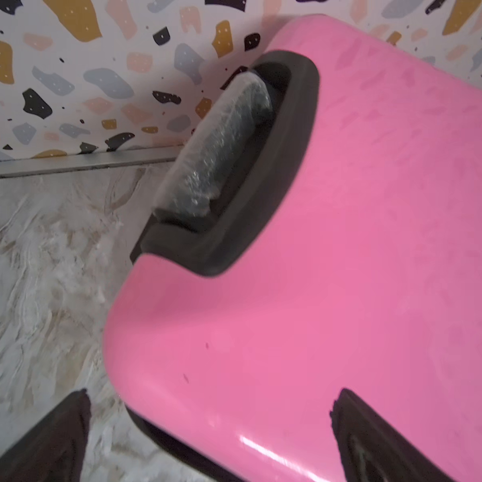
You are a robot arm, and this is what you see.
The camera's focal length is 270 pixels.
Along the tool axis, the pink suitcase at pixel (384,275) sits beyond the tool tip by 87 mm.
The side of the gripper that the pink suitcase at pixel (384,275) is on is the right.
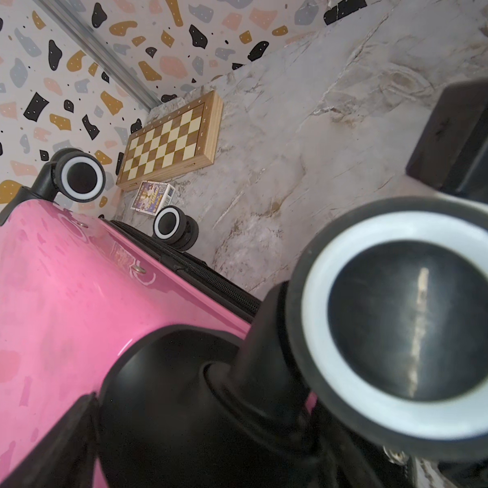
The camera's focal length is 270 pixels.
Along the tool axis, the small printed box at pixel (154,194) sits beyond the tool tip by 423 mm.
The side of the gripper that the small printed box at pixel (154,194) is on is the left.
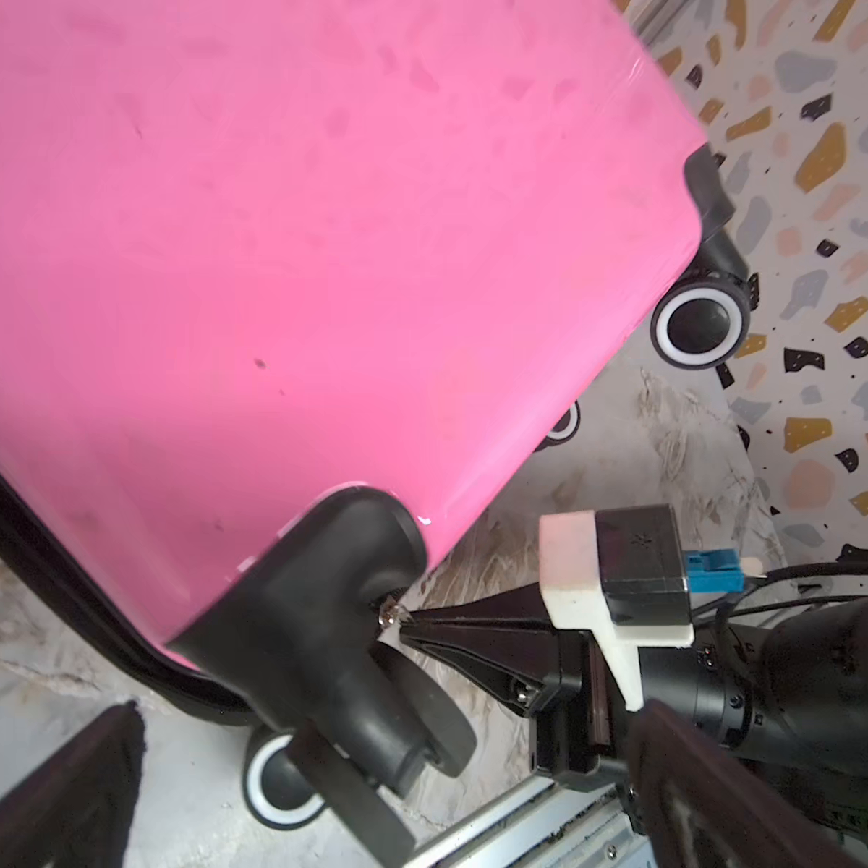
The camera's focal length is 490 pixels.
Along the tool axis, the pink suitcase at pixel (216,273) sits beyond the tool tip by 65 mm.
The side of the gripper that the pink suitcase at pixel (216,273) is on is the left.
